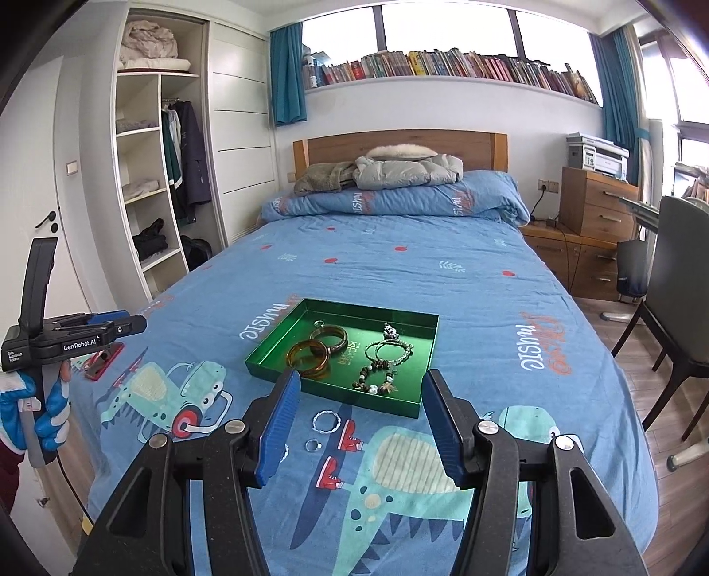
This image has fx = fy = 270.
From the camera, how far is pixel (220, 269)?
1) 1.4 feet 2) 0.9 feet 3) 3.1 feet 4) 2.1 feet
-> 3
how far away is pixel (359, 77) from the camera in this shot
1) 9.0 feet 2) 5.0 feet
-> 2
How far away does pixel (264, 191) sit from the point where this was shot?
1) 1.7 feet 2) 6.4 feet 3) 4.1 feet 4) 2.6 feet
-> 2
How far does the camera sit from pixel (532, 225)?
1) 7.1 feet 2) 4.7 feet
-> 2
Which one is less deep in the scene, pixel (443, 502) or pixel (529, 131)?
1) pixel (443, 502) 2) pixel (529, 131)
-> 1
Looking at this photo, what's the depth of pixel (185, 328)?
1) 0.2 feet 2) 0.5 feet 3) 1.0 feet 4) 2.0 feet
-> 4
